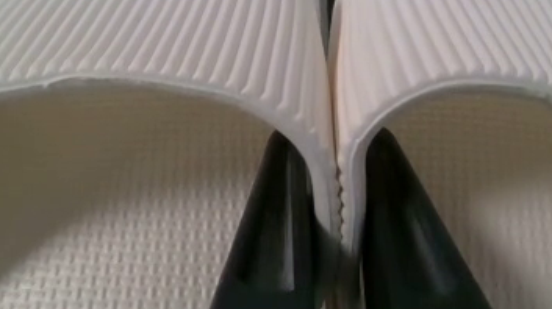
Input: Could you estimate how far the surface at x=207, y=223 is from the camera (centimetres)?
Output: 13.3 cm
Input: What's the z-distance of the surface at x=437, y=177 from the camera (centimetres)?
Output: 13.6 cm
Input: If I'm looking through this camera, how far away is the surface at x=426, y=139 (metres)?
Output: 0.140 m
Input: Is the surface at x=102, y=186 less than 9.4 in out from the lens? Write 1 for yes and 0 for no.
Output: 1
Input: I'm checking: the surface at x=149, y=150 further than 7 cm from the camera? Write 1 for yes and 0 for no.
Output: 1
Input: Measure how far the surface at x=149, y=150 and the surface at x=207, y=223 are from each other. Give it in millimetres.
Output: 28 mm
